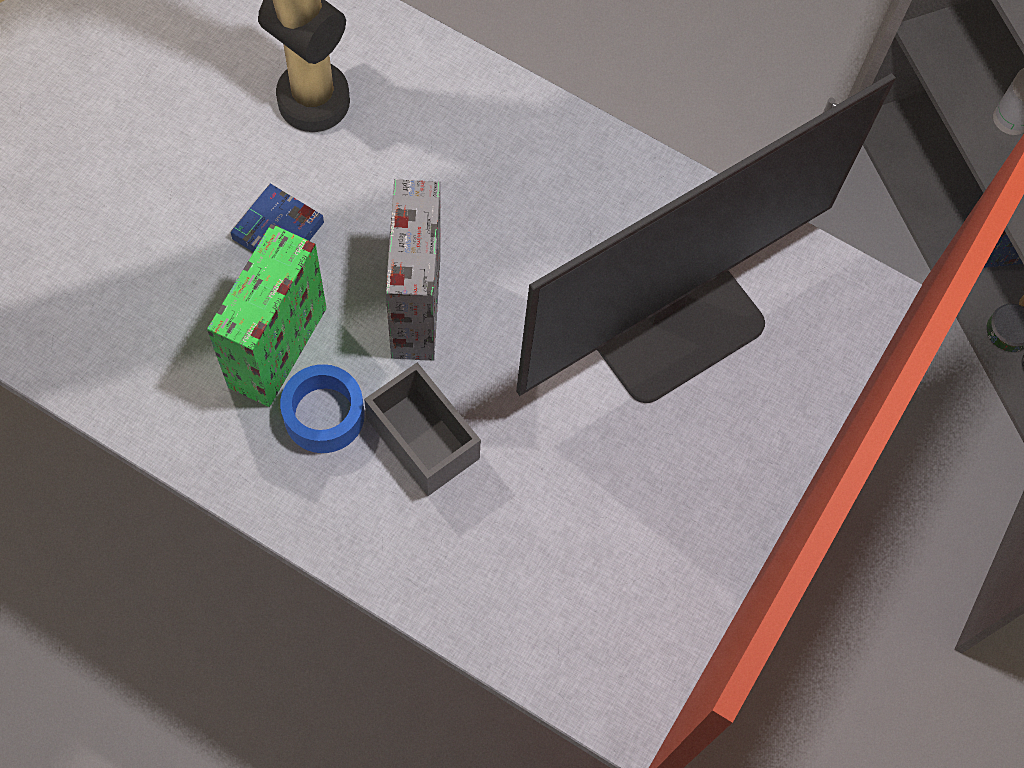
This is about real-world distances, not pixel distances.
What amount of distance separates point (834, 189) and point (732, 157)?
0.937 metres

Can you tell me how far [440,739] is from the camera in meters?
2.457

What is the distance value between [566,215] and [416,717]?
896mm

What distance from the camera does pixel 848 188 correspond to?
2877 mm

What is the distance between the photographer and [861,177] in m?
2.888

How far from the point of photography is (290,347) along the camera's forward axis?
1.949m

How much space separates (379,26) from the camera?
7.246 feet

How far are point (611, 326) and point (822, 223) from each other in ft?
3.546

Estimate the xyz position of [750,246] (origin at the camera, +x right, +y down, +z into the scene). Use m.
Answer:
(0.312, -0.180, 1.964)

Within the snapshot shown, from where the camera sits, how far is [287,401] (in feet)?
6.336

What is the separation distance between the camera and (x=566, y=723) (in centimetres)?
184.1

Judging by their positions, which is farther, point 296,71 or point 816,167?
point 296,71

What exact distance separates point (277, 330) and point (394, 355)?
195mm

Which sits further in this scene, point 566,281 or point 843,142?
point 843,142

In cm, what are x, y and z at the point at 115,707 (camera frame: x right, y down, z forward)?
(-64.8, 52.9, 245.4)

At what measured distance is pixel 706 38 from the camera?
299.2 cm

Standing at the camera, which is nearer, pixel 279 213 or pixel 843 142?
pixel 843 142
